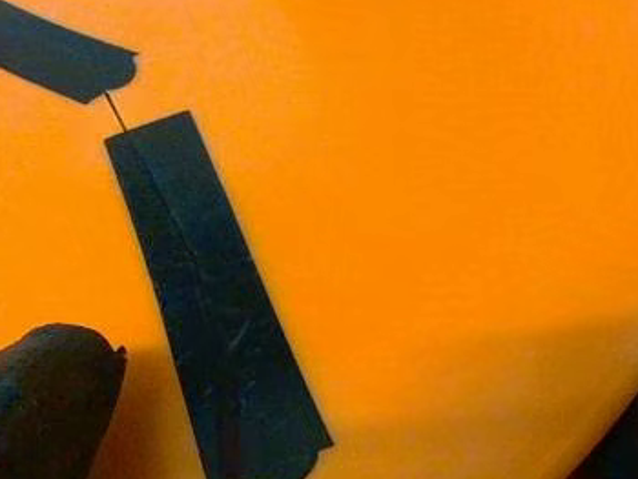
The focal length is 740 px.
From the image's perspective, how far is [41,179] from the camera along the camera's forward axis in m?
0.133

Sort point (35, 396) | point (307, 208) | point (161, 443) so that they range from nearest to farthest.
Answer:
point (35, 396)
point (161, 443)
point (307, 208)

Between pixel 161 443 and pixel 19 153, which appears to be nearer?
pixel 161 443

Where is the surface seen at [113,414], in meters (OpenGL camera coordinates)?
(-0.028, -0.024, -0.099)

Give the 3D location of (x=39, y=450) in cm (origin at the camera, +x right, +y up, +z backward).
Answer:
(-2.9, -2.2, -7.5)

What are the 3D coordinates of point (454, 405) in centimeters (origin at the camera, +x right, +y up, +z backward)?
(1.7, -2.1, -9.3)

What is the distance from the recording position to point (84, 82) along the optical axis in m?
0.146

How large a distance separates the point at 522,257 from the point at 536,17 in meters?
0.049

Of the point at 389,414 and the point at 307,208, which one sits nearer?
the point at 389,414

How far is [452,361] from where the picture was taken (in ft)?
0.320

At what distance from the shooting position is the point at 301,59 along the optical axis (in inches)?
5.50

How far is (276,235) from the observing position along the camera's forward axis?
11.8 cm

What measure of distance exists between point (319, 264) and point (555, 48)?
0.054 metres

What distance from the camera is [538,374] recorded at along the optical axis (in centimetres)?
9.3

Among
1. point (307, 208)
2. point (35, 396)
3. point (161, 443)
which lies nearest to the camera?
point (35, 396)

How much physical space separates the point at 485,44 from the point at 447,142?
0.073 feet

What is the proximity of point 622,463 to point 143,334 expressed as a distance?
6.8 centimetres

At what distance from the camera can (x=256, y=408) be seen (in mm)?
100

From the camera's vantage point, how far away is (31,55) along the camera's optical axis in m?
0.152

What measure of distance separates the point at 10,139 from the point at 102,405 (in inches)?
2.69

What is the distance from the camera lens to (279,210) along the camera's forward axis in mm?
121

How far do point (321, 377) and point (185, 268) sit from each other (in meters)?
0.030

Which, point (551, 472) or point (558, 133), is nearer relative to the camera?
point (551, 472)
